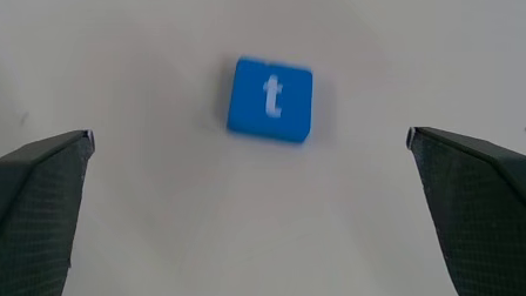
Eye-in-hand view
A gripper closing on the blue block needs an opening of about 0.034 meters.
In this image, the depth of the blue block is roughly 0.195 meters.
